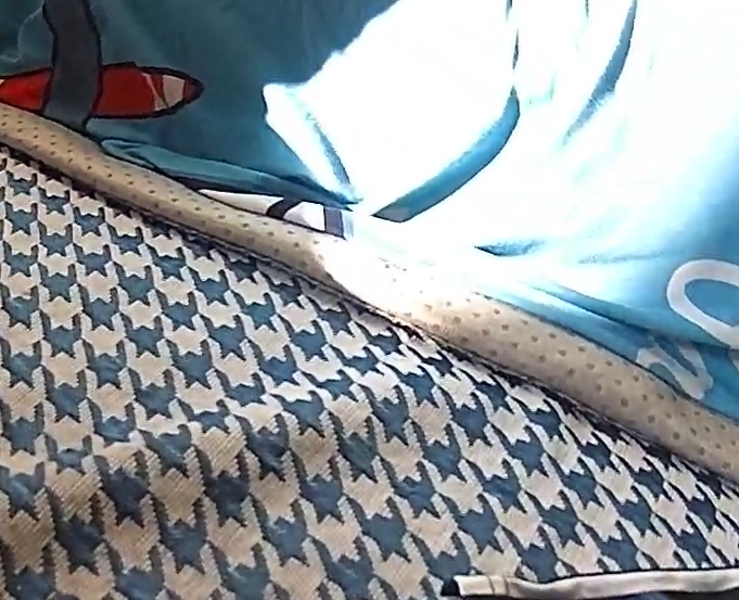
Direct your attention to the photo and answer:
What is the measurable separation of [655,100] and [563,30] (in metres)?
0.050

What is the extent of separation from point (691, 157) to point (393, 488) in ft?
0.622

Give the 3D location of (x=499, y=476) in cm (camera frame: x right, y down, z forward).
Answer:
(4.8, 6.4, 28.7)

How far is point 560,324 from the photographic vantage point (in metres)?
0.341

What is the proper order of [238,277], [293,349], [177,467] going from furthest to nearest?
1. [238,277]
2. [293,349]
3. [177,467]

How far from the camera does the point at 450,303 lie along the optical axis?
34.4 cm

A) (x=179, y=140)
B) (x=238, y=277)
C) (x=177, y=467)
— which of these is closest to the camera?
(x=177, y=467)

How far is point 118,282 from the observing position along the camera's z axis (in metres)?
0.327

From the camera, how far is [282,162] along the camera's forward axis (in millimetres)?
396

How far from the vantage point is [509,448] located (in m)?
0.299

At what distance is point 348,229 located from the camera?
36.4 cm

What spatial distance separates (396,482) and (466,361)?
80mm

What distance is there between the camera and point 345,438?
0.279m

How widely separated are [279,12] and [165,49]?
6.9cm

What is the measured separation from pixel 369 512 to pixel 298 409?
0.045m

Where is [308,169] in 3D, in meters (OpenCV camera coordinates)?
(-0.029, -0.064, 0.392)

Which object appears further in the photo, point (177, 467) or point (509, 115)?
point (509, 115)

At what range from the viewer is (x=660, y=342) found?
1.135 ft

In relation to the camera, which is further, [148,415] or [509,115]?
[509,115]

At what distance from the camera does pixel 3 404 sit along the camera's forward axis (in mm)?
264

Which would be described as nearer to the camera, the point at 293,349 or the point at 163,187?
the point at 293,349

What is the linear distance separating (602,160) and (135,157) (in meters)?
0.233

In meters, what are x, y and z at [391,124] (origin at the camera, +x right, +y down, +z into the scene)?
(0.010, -0.083, 0.375)
